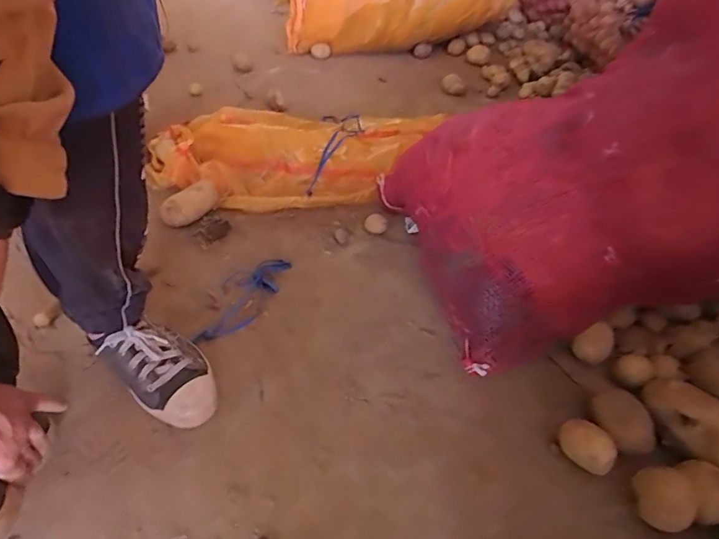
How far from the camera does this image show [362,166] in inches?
37.08

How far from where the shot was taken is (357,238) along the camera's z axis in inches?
33.43

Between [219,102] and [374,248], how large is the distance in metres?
0.670

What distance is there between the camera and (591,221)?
59.5 cm

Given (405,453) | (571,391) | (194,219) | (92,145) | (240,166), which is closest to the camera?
(92,145)

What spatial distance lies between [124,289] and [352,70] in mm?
1179

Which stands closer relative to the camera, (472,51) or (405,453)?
(405,453)

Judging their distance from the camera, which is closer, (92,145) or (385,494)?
(92,145)

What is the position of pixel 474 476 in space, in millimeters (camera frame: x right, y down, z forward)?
(133, 241, 568)

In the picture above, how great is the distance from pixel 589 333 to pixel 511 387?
0.122 metres

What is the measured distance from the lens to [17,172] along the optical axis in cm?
23.5

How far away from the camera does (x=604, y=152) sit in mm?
638

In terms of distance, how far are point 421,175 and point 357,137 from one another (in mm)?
274

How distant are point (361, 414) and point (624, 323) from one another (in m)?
0.402

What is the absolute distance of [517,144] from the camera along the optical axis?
2.123ft

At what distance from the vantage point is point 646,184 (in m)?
0.578

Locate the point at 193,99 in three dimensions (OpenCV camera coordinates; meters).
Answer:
(-0.431, -0.439, 1.212)

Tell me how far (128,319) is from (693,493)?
2.113ft

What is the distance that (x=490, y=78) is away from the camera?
1394 millimetres

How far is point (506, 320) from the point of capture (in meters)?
0.610

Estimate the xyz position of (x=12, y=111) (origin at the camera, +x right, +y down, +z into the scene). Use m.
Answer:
(-0.171, -0.078, 0.226)

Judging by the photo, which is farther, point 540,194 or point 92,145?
point 540,194

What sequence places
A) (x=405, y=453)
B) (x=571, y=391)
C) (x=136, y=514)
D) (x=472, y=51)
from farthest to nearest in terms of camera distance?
(x=472, y=51) → (x=571, y=391) → (x=405, y=453) → (x=136, y=514)
